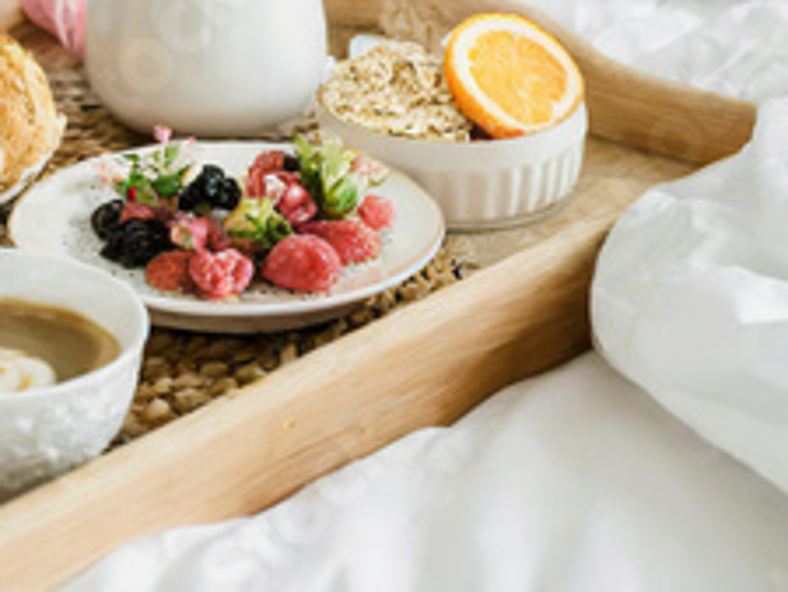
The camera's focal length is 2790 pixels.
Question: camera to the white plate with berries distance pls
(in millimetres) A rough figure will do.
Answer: 1124 mm

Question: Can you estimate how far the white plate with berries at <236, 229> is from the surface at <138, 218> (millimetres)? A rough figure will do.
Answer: 44 mm

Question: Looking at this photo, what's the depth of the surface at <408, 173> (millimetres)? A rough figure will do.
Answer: 1205 mm

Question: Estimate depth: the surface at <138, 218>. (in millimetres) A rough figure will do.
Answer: 1143 mm

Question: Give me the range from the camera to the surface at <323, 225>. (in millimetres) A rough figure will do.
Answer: 1128 mm

